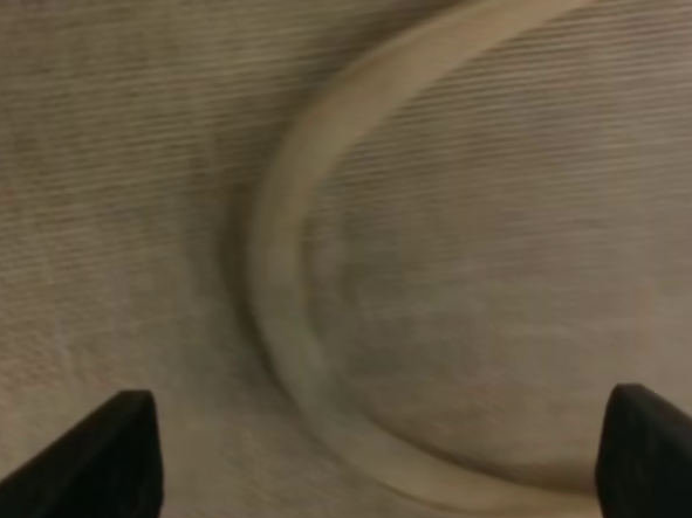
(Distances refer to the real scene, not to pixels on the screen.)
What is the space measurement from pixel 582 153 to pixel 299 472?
0.363 ft

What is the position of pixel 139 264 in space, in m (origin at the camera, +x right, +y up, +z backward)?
(-0.052, -0.001, -0.179)

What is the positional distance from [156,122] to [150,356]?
0.195 ft

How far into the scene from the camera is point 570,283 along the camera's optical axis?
18.3cm

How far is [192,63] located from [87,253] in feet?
0.18

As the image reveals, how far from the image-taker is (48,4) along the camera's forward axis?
167 mm

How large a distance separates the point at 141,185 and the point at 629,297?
0.13 metres

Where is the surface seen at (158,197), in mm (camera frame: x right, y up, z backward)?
(-46, 15, -176)

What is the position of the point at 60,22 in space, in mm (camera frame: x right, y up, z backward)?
(-66, 55, -168)

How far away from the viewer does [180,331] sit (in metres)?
0.18

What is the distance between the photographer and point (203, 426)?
0.19m

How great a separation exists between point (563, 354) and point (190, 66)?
0.12 metres

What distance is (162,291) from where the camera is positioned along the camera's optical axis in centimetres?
18.1

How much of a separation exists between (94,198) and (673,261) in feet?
0.48

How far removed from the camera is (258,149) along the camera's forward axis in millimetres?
174

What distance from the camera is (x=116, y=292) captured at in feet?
0.59

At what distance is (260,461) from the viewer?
0.627ft

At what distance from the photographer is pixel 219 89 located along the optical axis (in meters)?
0.17
